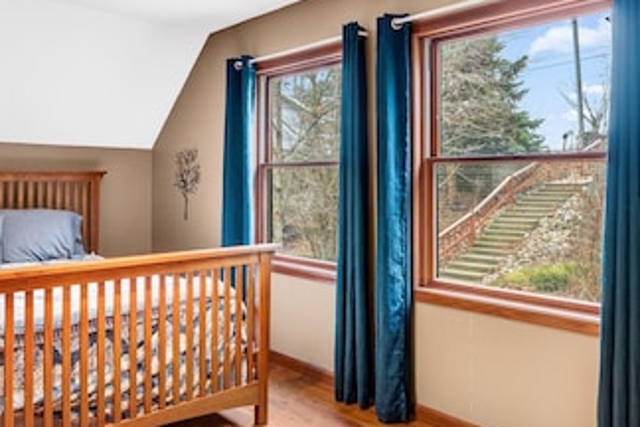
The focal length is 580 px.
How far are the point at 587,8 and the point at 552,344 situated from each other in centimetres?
146

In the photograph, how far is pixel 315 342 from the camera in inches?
151

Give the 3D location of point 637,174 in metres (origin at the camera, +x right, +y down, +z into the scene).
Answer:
(1.16, -0.15, 2.39)

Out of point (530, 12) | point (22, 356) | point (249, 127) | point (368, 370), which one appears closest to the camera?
point (22, 356)

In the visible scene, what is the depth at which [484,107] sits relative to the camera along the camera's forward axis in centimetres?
307

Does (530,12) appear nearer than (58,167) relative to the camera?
Yes

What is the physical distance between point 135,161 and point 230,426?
2.72 m

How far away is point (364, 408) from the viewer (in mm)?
3368

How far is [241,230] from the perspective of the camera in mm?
4075

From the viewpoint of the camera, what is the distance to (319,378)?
3772 mm

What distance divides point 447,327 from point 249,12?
239 cm

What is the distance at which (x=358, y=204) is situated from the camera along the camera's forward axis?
3.30m

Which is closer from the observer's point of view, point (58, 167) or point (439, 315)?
point (439, 315)

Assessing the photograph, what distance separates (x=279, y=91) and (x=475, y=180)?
164 cm

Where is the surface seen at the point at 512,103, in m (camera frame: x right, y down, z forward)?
(0.91, -0.54, 2.96)

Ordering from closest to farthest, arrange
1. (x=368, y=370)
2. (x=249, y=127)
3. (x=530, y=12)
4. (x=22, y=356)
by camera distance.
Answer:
(x=22, y=356) < (x=530, y=12) < (x=368, y=370) < (x=249, y=127)

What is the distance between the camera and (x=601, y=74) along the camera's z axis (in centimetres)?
268

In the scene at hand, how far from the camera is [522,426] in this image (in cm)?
288

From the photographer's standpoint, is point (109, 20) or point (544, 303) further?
point (109, 20)

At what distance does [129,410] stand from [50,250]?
69.7 inches

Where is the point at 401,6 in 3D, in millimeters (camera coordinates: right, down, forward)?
(430, -1127, 3213)

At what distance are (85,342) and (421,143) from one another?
1986 mm

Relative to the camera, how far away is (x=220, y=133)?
4.36 meters
